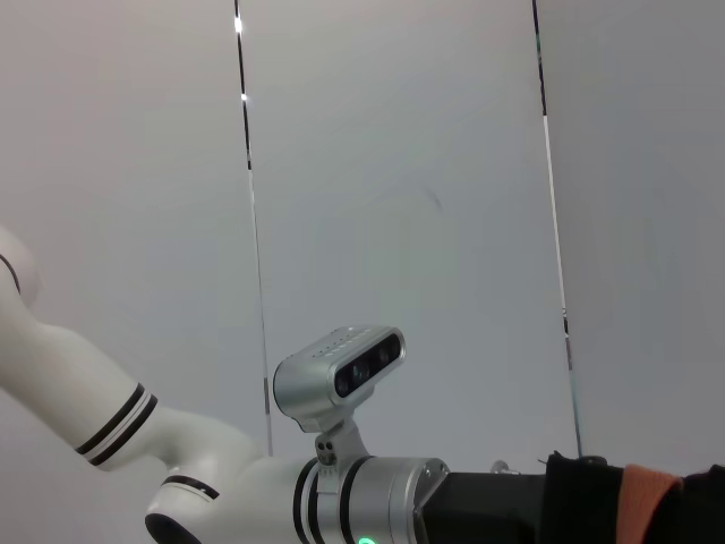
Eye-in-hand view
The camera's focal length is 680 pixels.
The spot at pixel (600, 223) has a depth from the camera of eighty-three centimetres.
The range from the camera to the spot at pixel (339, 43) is eighty-nine centimetres.
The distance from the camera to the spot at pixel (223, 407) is eighty-two centimetres.
